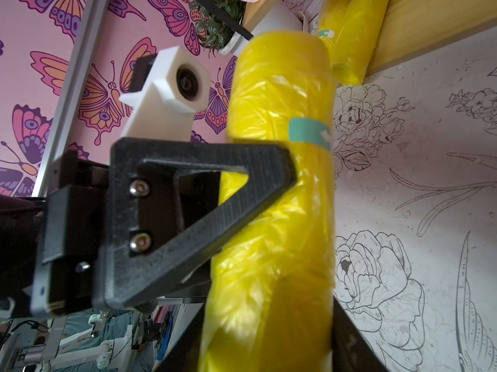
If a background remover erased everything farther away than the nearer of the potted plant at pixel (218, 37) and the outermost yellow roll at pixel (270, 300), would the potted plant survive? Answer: No.
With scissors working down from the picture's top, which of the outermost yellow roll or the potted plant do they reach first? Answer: The potted plant.
